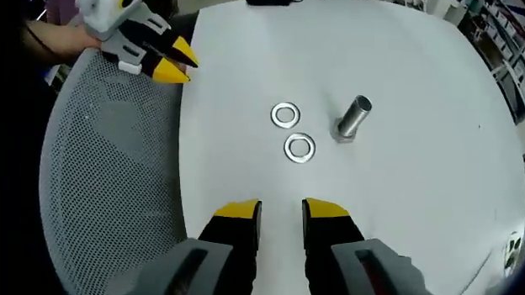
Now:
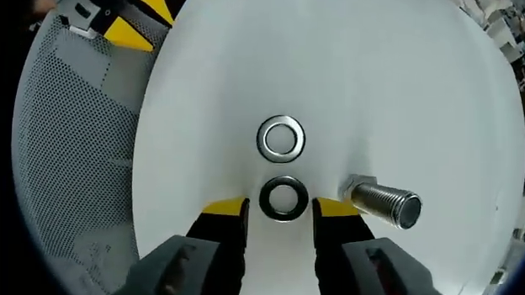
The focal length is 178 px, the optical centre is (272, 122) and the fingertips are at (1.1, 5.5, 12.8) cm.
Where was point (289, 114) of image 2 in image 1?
[286, 102]
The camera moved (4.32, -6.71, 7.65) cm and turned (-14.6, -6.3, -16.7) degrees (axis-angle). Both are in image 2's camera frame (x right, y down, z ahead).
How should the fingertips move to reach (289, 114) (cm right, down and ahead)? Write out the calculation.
Match in image 1: (286, 102)
Lens distortion: small
With the camera's turn undone = (286, 102) rotated by (14.6, 6.3, 16.7) degrees = (320, 62)
Parallax in y = 62 − 114 = -52 px
Pixels from centre = 62 − 122 = -60 px
Depth = (focal length × move down − pixels from centre × move ahead) / parallax = (178 × (-6.71) − (-60) × 7.65) / (-52) = (-1194.38 − (-459)) / (-52) = -735.38 / (-52) = 14.1 cm
Right of the camera = (x − centre x) × depth / focal length = (289 − 272) × 14.1 / 178 = 1.3 cm
Down from the camera = (y − centre y) × depth / focal length = (114 − 122) × 14.1 / 178 = -0.6 cm
From the fingertips = (right, down, depth) − fingertips = (1.3, -0.6, 14.1) − (1.1, 5.5, 12.8) = (0.2, -6.1, 1.3) cm
Would closing now pinch that exact spot? no
